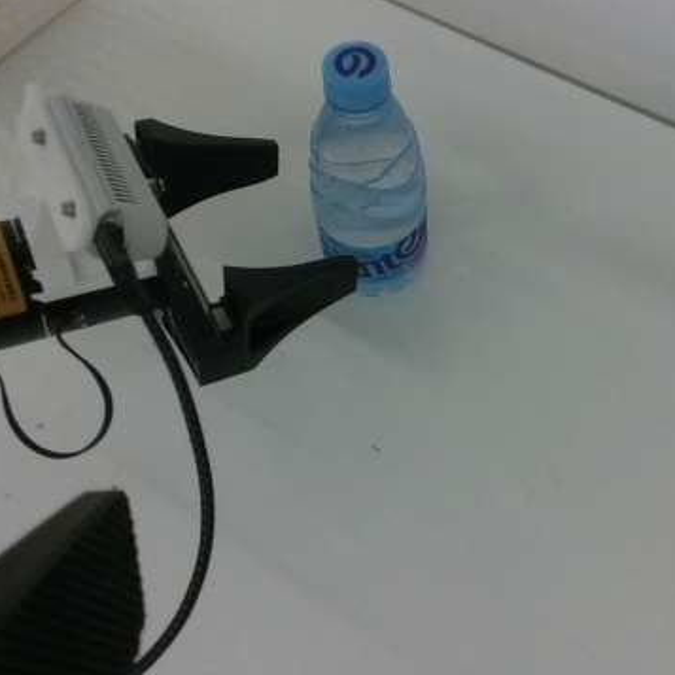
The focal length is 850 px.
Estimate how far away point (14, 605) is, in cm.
8.7
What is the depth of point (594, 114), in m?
0.592
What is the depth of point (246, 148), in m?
0.460
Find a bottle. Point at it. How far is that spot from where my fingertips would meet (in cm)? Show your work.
Where the fingertips would meet: at (422, 569), depth: about 11.9 cm
Bottle: at (365, 155), depth: about 43.9 cm
Ahead = object depth - fingertip depth = 43.9 - 11.9 = 32.0 cm
Right of the fingertips: about -0.9 cm
Down from the fingertips: about -12.6 cm
Total distance = sqrt(ahead^2 + right^2 + down^2) = sqrt(32.0^2 + (-0.9)^2 + (-12.6)^2) = 34.4 cm
